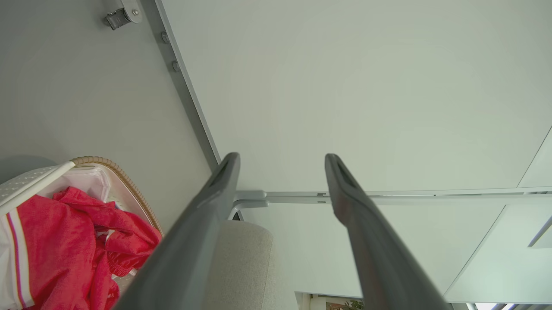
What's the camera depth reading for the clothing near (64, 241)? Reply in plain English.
The distance between the camera and the clothing near (64, 241) comes out to 28.2 cm.
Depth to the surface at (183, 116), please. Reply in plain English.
In this image, the depth of the surface at (183, 116) is roughly 76.1 cm.
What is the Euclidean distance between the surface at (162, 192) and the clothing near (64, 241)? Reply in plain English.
In the real scene, the surface at (162, 192) and the clothing near (64, 241) are separated by 37.1 cm, point to point.
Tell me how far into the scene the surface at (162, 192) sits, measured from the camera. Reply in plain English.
The scene depth at the surface at (162, 192) is 64.9 cm.
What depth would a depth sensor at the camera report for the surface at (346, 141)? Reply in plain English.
The depth of the surface at (346, 141) is 73.7 cm.
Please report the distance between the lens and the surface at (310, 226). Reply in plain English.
The range from the camera to the surface at (310, 226) is 104.7 cm.
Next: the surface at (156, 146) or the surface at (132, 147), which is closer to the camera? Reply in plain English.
Checking the surface at (156, 146) against the surface at (132, 147), the one with less depth is the surface at (132, 147).
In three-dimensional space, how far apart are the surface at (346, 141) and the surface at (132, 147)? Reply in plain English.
The surface at (132, 147) lies at a distance from the surface at (346, 141) of about 65.4 cm.
